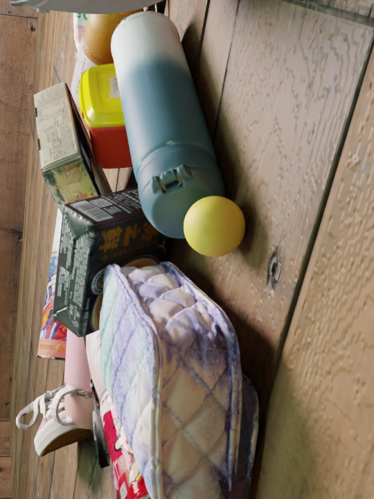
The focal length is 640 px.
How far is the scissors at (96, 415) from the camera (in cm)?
72.7
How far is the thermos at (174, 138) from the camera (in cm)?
51.0
